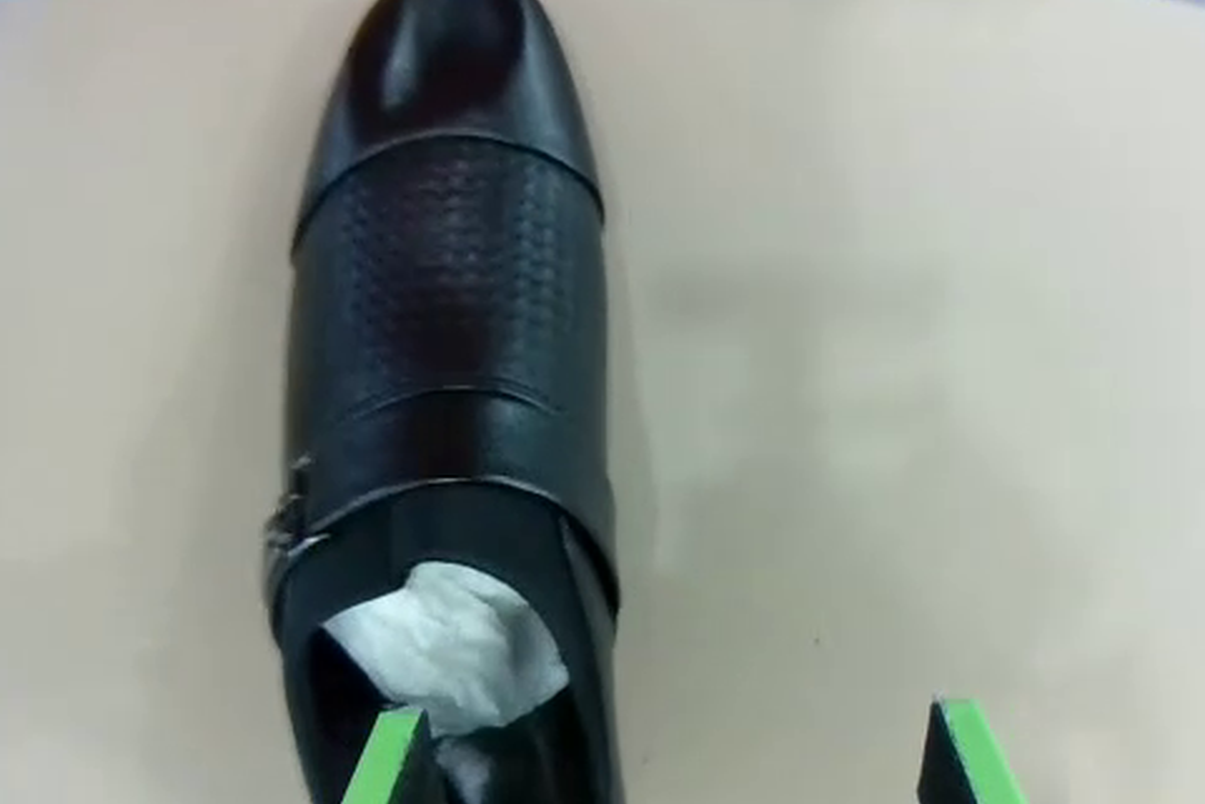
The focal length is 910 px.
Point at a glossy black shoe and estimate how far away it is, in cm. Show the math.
Position in the image: (449, 309)
Opposite edges: (286, 495), (607, 487)
Size in the image = sqrt((607 - 286)**2 + (495 - 487)**2) = 321 px
Real size ~ 6.8 cm
Depth = focal length * real size / size in the image = 910 * 6.8 / 321 = 19.3 cm
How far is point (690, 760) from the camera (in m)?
0.262
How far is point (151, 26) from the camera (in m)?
0.242
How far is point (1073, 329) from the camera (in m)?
0.265
